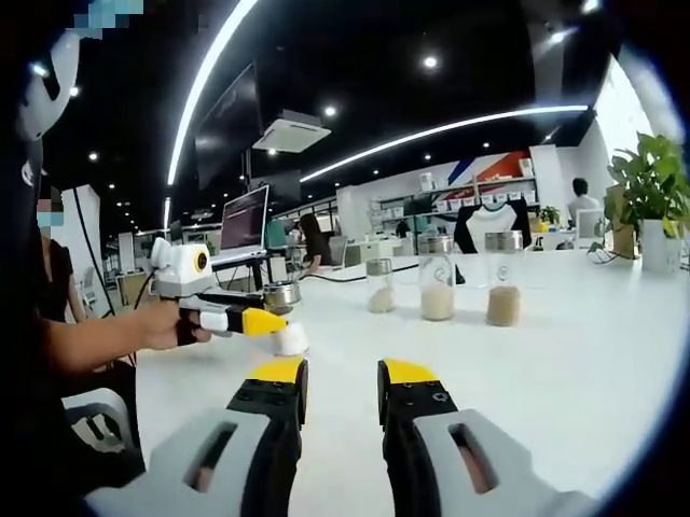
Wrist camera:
What distance is the point at 361,430 from the camera at? 0.13 metres
Ranking the point at 416,191 and the point at 459,168 by distance from the camera, which comes out farther? the point at 416,191
How much further away from here is the point at 320,120 than the point at 389,289? 2.84 metres
Depth of the point at 384,121 from the viewer? 3.46 metres
Depth of the point at 367,191 from the viewer? 6.00 metres
What distance is there between the point at 367,191 and the point at 459,168? 2.54 metres
What distance separates the point at 320,120 from the point at 384,121? 1.13 metres
Quick check: how far is the point at 389,289 from the point at 416,191? 5.53 metres
